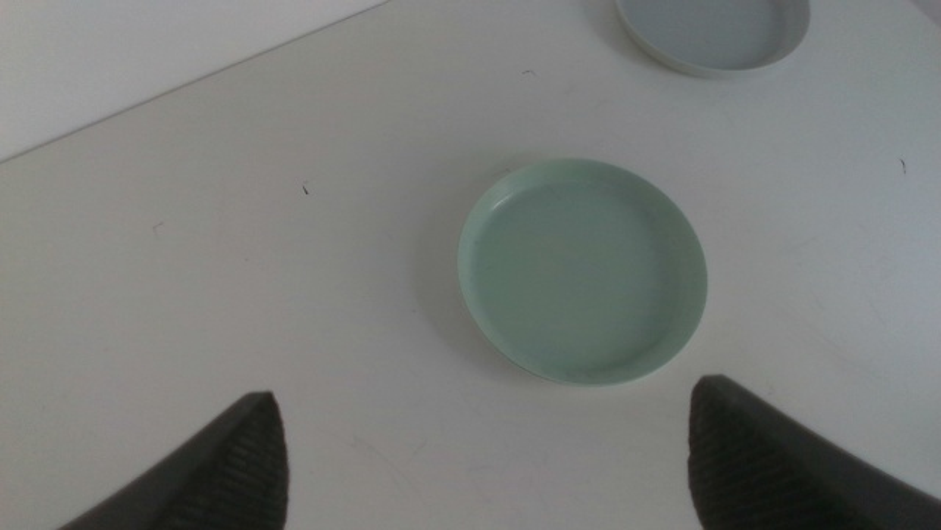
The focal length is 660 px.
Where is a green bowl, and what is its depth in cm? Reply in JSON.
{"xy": [582, 262], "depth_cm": 53.0}
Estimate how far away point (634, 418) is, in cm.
47.0
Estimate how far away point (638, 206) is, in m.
0.54
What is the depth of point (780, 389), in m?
0.49
